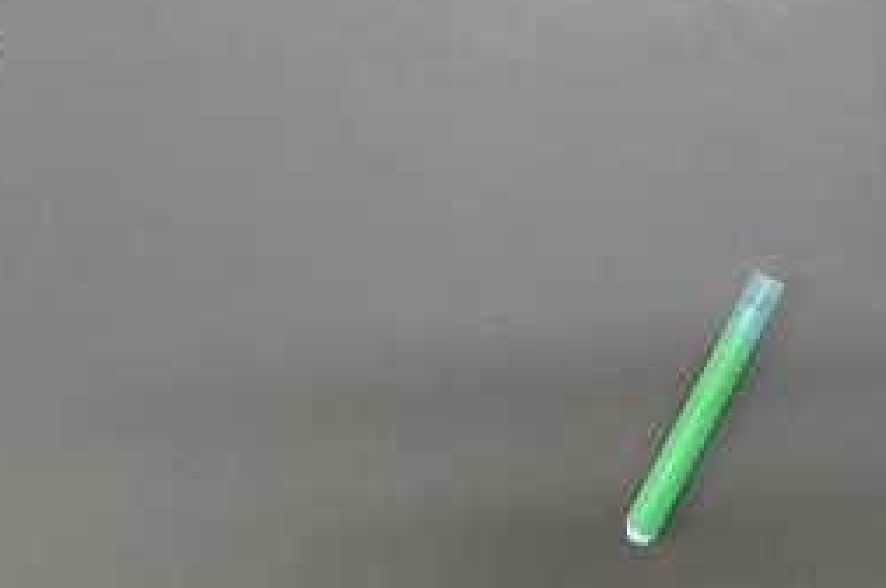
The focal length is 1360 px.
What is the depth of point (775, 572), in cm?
60.6
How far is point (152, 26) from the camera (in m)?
0.596
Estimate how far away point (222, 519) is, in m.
0.614
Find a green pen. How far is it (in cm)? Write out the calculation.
Location: (698, 414)
Edge pixels: (634, 543), (773, 276)
Size in pixels = √((773 - 634)² + (543 - 276)²) = 301 px
Actual size ≈ 13.3 cm
Distance = focal length × actual size / size in pixels = 1360 × 13.3 / 301 = 60.1 cm
